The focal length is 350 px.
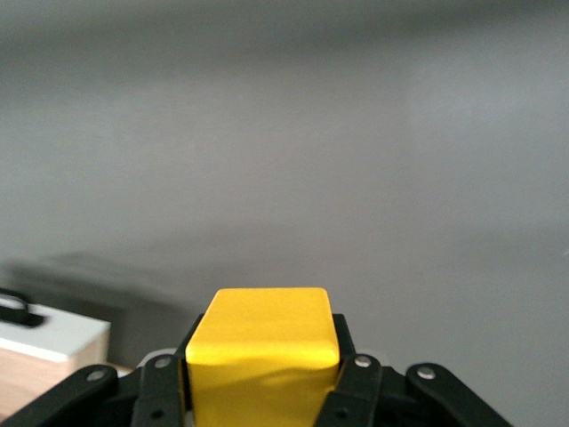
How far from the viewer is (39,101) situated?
1.667 feet

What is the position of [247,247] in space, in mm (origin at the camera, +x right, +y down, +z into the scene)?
(-60, 50, 528)

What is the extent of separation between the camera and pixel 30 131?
1.708 feet

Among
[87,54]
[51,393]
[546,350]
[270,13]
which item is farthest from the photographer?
[546,350]

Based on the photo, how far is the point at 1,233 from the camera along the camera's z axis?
1.869ft

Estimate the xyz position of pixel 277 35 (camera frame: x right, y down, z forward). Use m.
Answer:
(-0.012, -0.236, 0.450)

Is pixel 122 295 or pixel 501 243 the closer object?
pixel 501 243

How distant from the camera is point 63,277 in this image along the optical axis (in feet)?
1.893

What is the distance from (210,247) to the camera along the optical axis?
0.534m

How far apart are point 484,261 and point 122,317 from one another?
58.5cm

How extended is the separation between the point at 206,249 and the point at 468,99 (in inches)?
16.77

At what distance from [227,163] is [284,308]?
15.41 inches

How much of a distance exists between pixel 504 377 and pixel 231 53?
0.634 meters

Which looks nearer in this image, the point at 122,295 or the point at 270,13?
the point at 270,13

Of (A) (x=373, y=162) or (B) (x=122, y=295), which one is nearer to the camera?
(A) (x=373, y=162)

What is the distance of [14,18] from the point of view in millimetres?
482

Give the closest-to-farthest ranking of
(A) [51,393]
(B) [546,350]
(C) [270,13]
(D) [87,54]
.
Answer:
(A) [51,393], (C) [270,13], (D) [87,54], (B) [546,350]

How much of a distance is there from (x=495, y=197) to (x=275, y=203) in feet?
1.010

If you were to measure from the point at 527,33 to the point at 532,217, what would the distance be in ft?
0.779

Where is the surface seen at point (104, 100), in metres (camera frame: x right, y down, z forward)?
(-0.265, -0.166, 0.496)

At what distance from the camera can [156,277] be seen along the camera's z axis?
1.829 feet

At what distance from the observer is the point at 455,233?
48.9 cm

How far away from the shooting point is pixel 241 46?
0.458 metres
